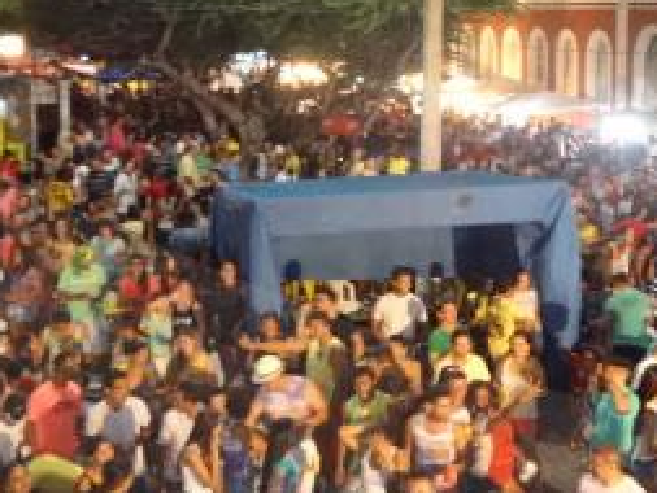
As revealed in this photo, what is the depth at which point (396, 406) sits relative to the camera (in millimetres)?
7763

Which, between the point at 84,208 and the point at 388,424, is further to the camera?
the point at 84,208

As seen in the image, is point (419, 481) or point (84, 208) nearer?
point (419, 481)

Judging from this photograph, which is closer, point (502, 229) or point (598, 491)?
point (598, 491)

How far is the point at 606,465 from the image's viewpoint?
6237mm

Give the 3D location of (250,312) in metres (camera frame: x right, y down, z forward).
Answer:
(-0.67, 0.57, 10.42)

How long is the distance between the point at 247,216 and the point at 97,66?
74.1 ft

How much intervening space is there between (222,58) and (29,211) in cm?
981

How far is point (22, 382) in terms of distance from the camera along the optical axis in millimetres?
7893

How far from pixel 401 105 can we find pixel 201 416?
23.5m

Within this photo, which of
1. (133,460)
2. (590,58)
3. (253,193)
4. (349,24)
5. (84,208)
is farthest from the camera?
(590,58)

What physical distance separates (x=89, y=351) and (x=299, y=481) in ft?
15.0

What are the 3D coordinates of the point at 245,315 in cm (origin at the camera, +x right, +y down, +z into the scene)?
(-72, 60, 1053)

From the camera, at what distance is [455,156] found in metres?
23.9

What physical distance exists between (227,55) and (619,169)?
8.79 metres

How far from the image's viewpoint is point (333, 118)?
2726cm

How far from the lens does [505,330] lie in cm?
1004

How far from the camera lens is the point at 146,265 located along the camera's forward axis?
1223 cm

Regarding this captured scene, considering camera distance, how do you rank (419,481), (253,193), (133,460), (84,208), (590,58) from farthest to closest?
(590,58)
(84,208)
(253,193)
(133,460)
(419,481)

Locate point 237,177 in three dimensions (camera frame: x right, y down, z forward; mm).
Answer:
(-1479, -1145, 19369)

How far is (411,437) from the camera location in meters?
7.12

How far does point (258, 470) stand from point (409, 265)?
573 cm

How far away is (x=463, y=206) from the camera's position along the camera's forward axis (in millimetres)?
10825
